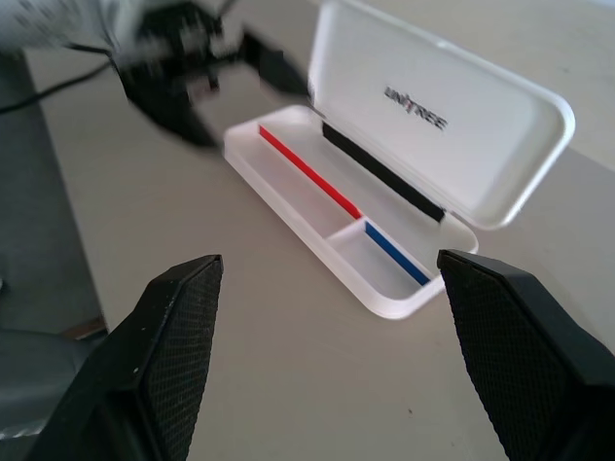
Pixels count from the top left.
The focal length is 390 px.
I'm wondering how far the spot at 509,215 is from the spot at 517,102.
A: 7.3 centimetres
B: 10.4 centimetres
A: 7.3 centimetres
Work out which of the spot at 407,73 and the spot at 556,350 is closer to the camera.
A: the spot at 407,73
B: the spot at 556,350
B: the spot at 556,350
what depth is the spot at 330,143 at
A: 35.5 centimetres
B: 97.9 centimetres
C: 58.9 centimetres
D: 21.4 centimetres
A: 35.5 centimetres
Please compare the spot at 314,270 and the spot at 517,102 and say which is nearer to the camera.
A: the spot at 314,270
B: the spot at 517,102
B: the spot at 517,102
how far away is the spot at 336,330 from the camera in this shot
A: 6.0 centimetres
B: 48.4 centimetres
C: 24.2 centimetres
D: 12.1 centimetres
C: 24.2 centimetres
From this vantage point, how far off is the spot at 509,215?
A: 52.5 centimetres
B: 220.1 centimetres
C: 107.5 centimetres
D: 25.6 centimetres
D: 25.6 centimetres
